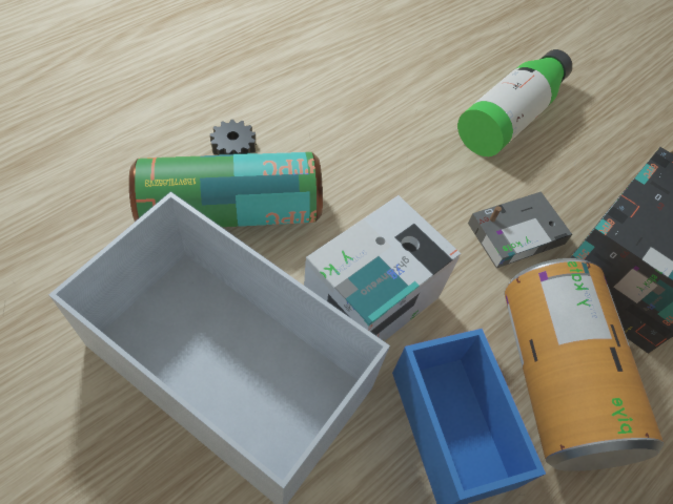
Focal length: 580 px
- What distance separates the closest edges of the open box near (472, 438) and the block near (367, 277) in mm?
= 20
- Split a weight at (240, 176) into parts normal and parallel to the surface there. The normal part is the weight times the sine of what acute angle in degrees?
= 73
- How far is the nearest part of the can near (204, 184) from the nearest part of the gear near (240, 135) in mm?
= 24
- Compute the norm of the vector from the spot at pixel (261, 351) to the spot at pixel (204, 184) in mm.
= 122
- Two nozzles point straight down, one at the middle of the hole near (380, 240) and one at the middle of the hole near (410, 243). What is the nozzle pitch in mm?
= 19
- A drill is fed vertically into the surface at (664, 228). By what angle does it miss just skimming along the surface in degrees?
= 90
